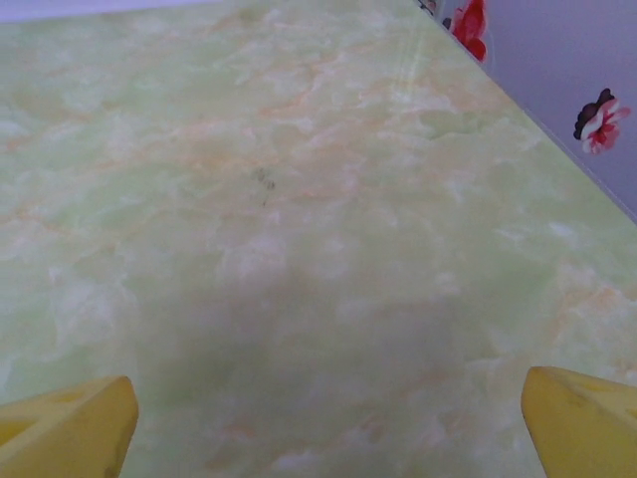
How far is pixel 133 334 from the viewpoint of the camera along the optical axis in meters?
0.162

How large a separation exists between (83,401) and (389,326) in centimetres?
12.1

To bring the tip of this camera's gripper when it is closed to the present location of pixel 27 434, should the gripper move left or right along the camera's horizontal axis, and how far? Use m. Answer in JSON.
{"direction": "left", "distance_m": 0.052}

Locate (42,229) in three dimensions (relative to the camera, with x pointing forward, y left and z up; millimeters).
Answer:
(190, 139, 5)

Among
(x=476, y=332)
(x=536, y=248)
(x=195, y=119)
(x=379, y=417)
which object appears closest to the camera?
(x=379, y=417)

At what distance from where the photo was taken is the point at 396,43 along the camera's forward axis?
31.1 cm

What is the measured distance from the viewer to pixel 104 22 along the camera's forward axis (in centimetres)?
31.1

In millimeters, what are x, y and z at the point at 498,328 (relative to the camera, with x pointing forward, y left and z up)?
(171, -78, -39)

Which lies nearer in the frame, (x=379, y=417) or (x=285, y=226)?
(x=379, y=417)

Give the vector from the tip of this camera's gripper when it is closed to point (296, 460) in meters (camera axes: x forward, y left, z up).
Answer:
(0.045, 0.011, -0.043)

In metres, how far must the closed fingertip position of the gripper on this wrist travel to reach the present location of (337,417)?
0.062

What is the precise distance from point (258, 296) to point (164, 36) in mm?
244

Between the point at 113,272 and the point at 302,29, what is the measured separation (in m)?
0.247

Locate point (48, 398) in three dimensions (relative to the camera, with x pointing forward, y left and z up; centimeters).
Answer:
(7.9, 5.7, -3.3)

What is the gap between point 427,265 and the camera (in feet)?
0.618

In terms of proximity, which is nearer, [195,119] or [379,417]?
[379,417]

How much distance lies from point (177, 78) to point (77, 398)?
246 mm

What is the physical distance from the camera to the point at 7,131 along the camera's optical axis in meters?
0.230

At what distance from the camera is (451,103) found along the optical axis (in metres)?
0.267

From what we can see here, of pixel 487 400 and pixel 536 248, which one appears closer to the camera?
pixel 487 400

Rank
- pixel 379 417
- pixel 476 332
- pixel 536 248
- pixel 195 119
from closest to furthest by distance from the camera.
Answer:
pixel 379 417, pixel 476 332, pixel 536 248, pixel 195 119

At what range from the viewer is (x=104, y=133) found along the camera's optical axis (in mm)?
233

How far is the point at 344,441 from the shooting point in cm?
14.2

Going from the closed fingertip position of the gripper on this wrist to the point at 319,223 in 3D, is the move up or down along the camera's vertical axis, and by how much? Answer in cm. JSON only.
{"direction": "up", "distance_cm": 4.5}

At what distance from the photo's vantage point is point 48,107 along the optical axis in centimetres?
24.5

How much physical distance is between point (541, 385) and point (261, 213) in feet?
0.491

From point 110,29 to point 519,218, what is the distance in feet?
1.082
